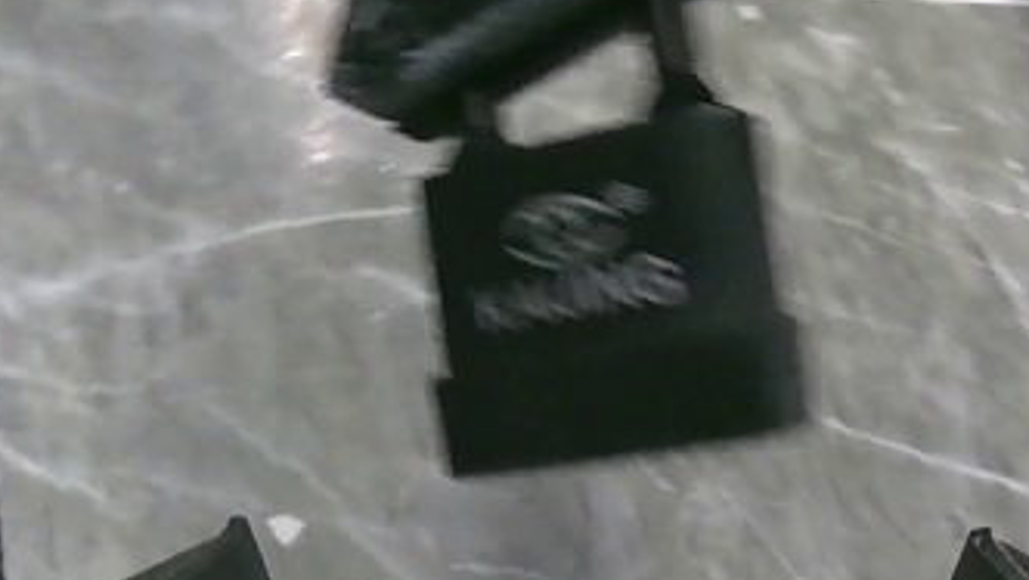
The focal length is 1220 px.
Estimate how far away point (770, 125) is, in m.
0.43
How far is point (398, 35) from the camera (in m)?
0.18
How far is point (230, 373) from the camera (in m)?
0.35
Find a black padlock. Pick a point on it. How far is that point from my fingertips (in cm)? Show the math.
Where the fingertips would meet: at (602, 573), depth ≈ 14.9 cm
Black padlock: at (599, 258), depth ≈ 17.2 cm
Ahead = object depth - fingertip depth = 17.2 - 14.9 = 2.3 cm
Right of the fingertips ≈ -0.1 cm
Down from the fingertips ≈ -4.1 cm
Distance = √(ahead² + right² + down²) = √(2.3² + (-0.1)² + (-4.1)²) = 4.7 cm
